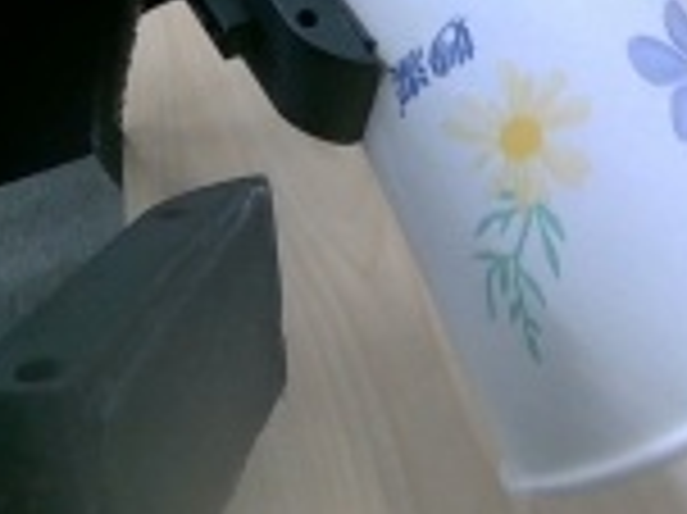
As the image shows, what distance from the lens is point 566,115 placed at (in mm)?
127

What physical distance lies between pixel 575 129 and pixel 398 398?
13.6 cm

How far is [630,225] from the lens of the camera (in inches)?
4.89

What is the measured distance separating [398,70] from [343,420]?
0.432 ft

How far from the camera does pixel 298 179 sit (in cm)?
33.8

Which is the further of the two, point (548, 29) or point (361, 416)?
point (361, 416)

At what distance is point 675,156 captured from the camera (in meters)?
0.124

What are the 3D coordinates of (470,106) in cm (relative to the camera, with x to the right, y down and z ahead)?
(1.7, -2.0, 13.3)

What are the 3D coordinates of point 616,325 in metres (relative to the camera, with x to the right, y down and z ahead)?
(0.035, 0.009, 0.125)

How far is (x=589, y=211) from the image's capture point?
0.414ft

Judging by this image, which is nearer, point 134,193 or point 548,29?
point 548,29

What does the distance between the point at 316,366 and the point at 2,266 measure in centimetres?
160.0

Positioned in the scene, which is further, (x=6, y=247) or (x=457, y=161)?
(x=6, y=247)

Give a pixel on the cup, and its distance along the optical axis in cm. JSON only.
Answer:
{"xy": [611, 156], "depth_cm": 12.5}

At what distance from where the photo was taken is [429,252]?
0.144 metres

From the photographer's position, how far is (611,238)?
125 millimetres

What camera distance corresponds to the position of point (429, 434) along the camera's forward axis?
0.785ft
